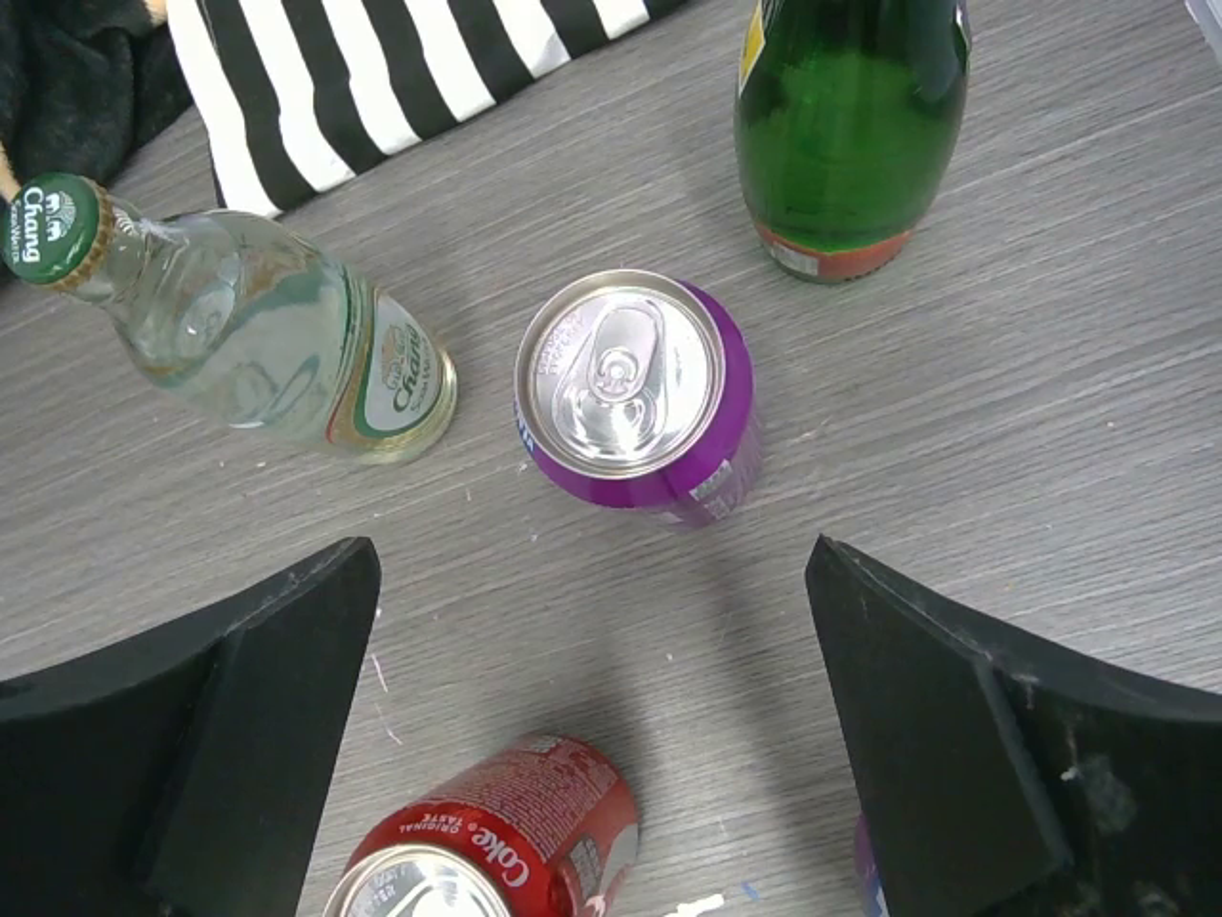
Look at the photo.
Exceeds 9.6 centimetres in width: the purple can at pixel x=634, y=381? no
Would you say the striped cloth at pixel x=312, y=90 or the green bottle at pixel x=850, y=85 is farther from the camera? the striped cloth
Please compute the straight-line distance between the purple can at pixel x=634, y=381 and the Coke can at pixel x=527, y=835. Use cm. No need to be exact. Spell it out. twelve centimetres
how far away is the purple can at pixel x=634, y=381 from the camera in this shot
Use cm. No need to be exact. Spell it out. nineteen centimetres
